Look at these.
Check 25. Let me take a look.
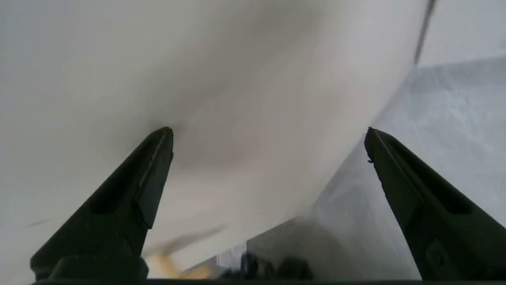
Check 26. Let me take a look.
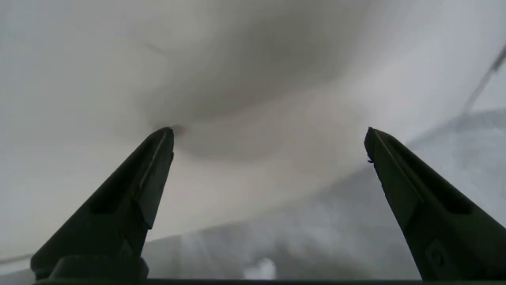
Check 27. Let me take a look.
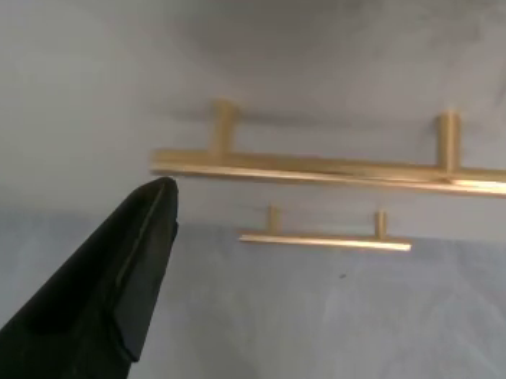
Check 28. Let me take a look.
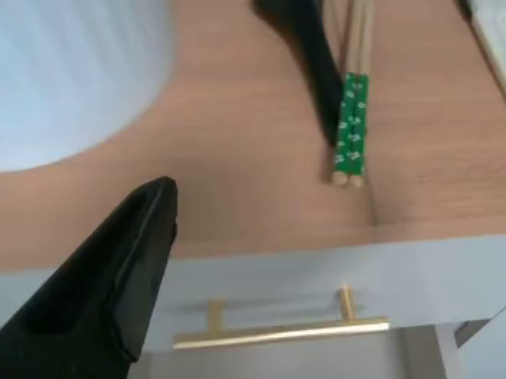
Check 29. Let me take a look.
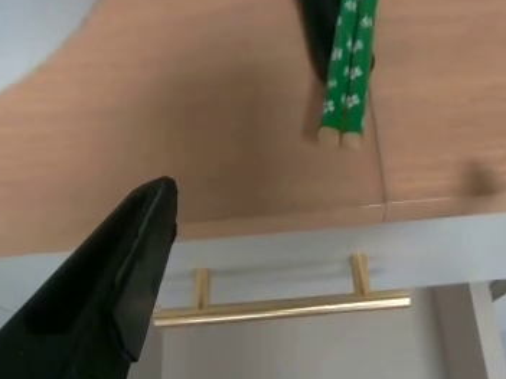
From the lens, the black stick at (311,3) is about 17.6cm away.
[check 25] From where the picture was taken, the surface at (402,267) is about 59.3cm away.
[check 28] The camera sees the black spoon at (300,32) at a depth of 28.1cm.
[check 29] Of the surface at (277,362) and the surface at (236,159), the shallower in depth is the surface at (236,159).
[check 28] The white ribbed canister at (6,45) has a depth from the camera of 19.1cm.
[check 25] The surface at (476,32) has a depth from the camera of 32.6cm.
